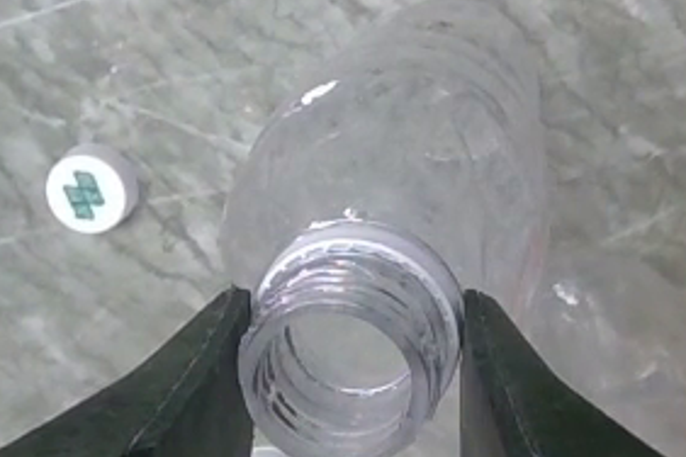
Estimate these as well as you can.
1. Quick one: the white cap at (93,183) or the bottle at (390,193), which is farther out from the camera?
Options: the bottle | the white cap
the white cap
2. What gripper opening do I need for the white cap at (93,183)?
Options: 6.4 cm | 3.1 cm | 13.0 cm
3.1 cm
